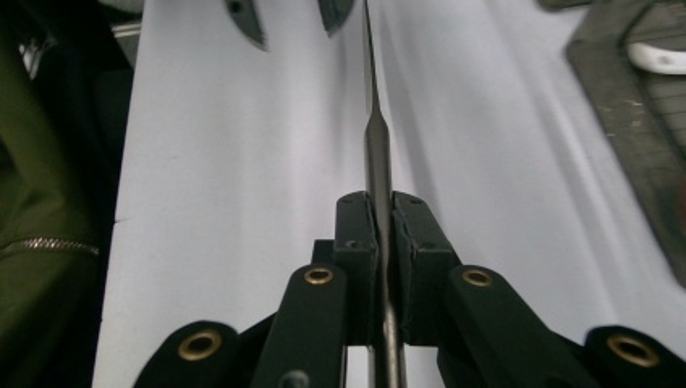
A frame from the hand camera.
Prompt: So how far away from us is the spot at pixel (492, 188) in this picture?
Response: 18.0cm

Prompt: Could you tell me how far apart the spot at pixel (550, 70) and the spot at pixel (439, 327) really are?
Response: 19.5cm

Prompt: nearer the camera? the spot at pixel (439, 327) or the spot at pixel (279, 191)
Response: the spot at pixel (439, 327)

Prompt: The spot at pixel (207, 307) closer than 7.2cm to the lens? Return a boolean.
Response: false

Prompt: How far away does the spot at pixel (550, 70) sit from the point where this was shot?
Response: 20.6cm

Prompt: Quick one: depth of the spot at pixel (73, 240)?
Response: 22.1cm

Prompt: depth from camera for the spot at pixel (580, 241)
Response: 16.7cm

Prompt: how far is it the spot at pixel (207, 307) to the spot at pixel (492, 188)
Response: 15.2cm

